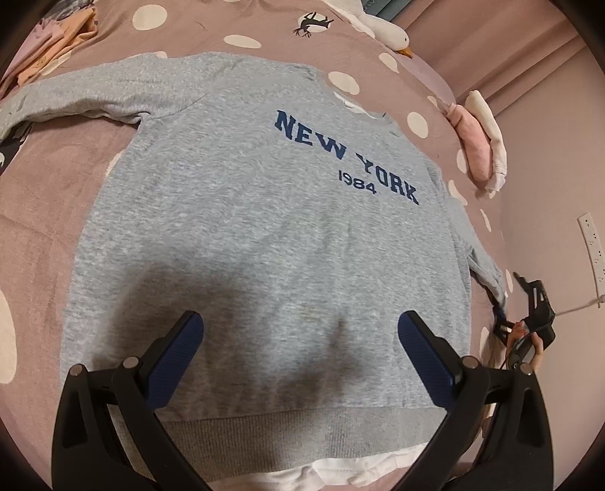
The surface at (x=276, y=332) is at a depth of 136 millimeters.
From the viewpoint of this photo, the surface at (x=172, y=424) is 81 millimeters away.
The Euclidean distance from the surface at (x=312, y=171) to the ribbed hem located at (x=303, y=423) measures 204 millimeters.
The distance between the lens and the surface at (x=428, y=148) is 417 millimeters.
